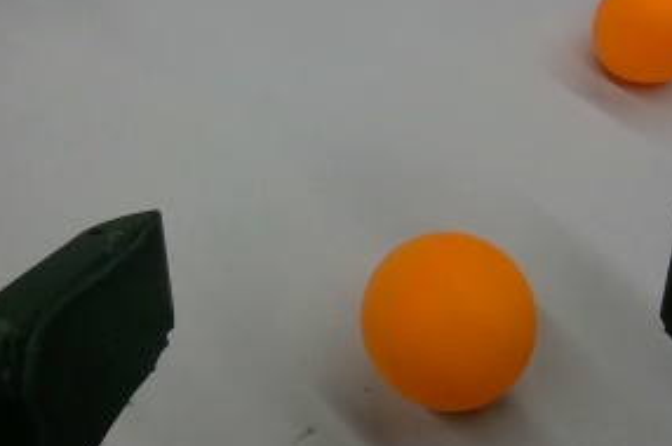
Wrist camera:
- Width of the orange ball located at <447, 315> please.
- About 4 centimetres, judging by the image.
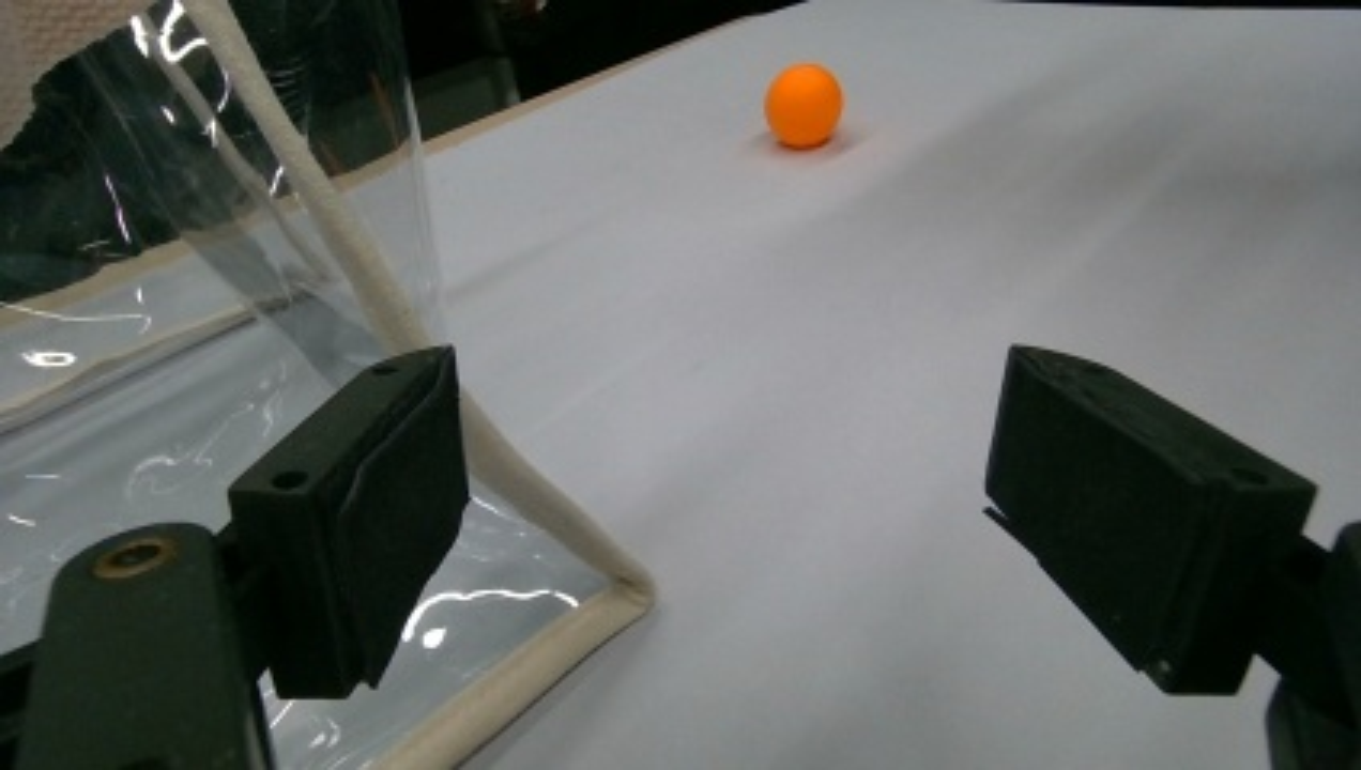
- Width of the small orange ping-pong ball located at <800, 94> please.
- About 4 centimetres, judging by the image.
